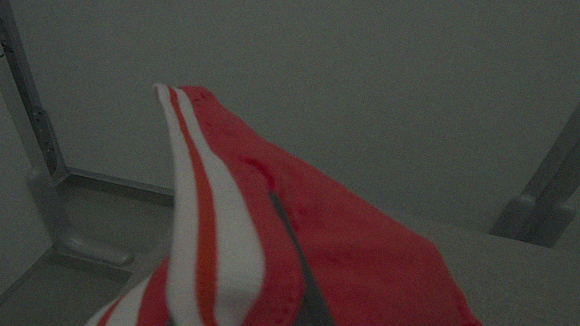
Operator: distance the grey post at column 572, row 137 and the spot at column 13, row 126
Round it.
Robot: 84 cm.
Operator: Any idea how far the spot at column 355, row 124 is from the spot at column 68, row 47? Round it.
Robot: 57 cm.
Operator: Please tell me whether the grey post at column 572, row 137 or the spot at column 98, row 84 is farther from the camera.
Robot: The spot at column 98, row 84.
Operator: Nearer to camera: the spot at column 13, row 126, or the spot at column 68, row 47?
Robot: The spot at column 13, row 126.
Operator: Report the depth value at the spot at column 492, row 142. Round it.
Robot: 60 cm.
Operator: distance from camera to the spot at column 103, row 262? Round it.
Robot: 65 cm.
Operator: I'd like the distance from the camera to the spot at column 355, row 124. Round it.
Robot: 63 cm.
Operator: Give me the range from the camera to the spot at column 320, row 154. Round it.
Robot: 67 cm.
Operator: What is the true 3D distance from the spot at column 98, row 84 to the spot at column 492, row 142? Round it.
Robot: 72 cm.
